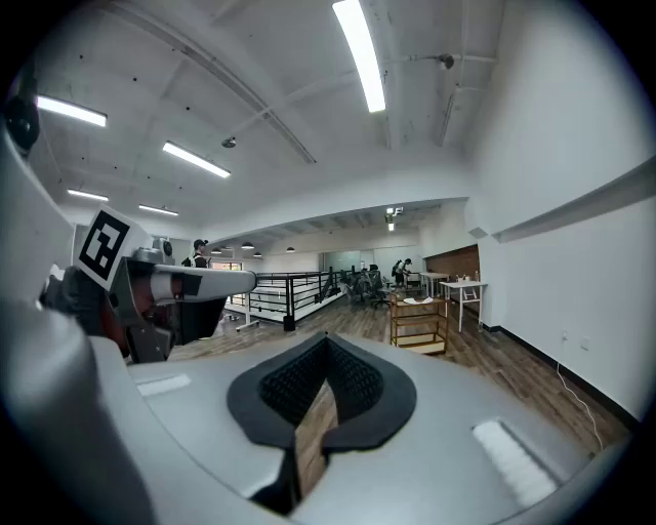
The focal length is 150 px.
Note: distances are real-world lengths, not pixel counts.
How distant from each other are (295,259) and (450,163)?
5359 mm

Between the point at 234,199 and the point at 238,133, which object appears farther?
the point at 234,199

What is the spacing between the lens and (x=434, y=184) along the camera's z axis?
211.1cm

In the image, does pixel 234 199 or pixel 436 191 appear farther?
pixel 234 199

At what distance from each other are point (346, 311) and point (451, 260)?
10.852 ft

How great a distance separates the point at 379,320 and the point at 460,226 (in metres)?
2.714

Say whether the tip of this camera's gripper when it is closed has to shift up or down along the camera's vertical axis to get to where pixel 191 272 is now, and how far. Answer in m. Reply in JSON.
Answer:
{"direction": "up", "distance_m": 0.038}

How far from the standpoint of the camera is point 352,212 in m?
2.763

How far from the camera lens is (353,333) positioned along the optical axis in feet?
8.119

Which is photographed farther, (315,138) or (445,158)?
(315,138)

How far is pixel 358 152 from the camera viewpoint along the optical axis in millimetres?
2646

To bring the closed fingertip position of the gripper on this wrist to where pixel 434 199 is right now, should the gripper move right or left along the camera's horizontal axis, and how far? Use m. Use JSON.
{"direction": "right", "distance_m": 1.714}

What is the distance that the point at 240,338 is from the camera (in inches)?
87.76

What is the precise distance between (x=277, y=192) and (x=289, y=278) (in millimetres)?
2031

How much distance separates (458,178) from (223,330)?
498.7 centimetres

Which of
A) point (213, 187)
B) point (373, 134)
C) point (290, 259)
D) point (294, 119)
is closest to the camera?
point (294, 119)

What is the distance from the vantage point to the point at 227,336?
2.232m

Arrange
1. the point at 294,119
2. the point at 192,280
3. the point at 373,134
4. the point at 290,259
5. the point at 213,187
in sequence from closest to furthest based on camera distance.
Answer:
1. the point at 192,280
2. the point at 294,119
3. the point at 373,134
4. the point at 213,187
5. the point at 290,259

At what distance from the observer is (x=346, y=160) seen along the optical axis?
2743 millimetres

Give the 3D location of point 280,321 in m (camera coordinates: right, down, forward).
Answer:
(-1.002, 1.366, 3.033)

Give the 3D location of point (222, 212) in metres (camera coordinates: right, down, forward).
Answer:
(-3.362, -1.401, 4.301)

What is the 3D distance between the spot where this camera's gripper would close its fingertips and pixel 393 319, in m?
2.060

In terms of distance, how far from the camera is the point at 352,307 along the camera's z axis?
4.355 meters

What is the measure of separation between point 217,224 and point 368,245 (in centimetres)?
531.2

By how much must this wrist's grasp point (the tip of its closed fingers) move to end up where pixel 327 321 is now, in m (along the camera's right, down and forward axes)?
(-0.005, 1.353, 3.089)

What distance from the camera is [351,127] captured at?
2205mm

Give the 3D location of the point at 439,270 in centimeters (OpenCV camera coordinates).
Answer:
(403.6, 49.7, 490.2)
